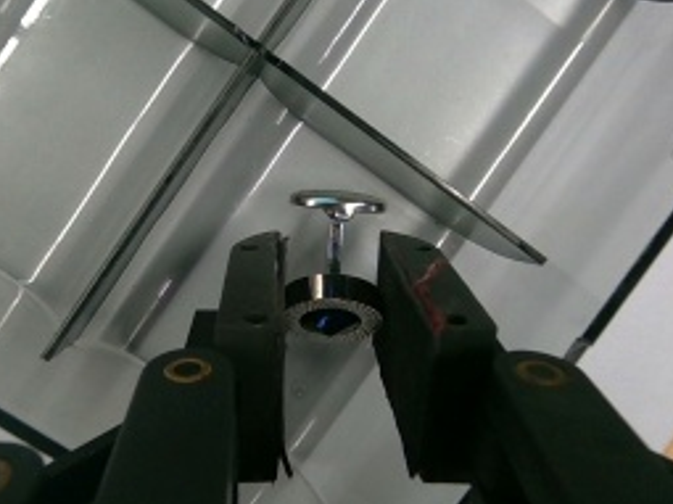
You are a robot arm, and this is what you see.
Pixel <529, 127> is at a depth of 123 millimeters.
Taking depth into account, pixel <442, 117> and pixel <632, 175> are 43 millimeters apart.
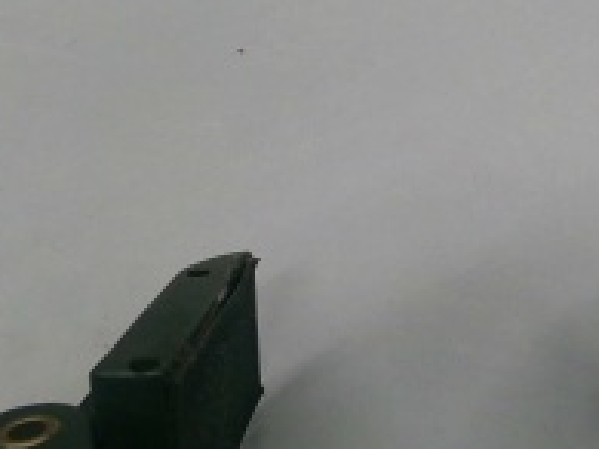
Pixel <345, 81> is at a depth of 150 millimeters.
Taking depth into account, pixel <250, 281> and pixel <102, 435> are 33 millimeters apart.
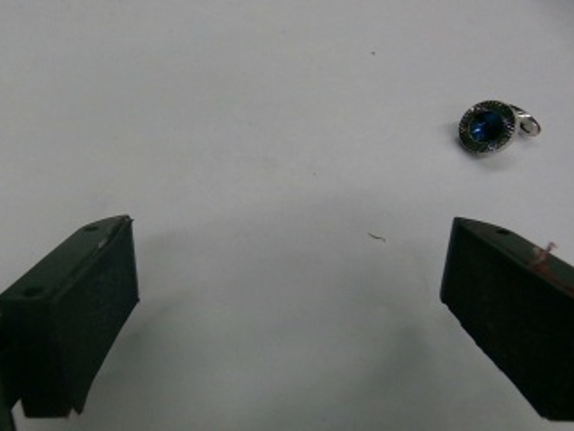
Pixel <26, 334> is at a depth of 58 millimeters.
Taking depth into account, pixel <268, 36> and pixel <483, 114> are 96 millimeters apart.
